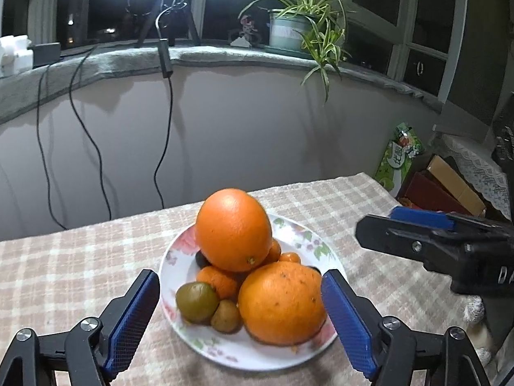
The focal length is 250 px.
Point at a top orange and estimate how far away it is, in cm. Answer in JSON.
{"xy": [233, 229], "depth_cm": 19.1}
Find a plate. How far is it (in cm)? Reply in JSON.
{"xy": [292, 357], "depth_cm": 16.3}
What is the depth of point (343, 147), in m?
0.681
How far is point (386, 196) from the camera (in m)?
0.420
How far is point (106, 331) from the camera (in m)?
0.070
